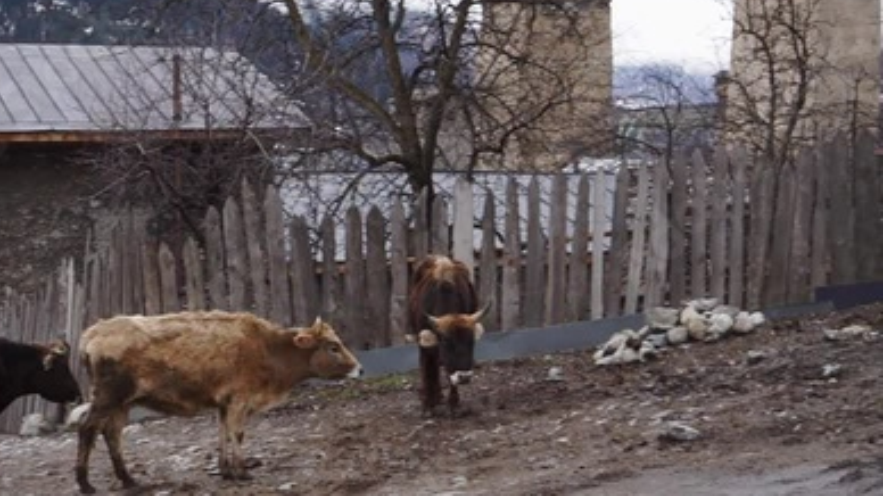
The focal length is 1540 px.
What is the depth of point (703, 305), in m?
11.570
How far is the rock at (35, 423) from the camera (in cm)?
1385.9
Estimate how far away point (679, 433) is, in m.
8.180
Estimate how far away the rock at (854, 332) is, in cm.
1039.5
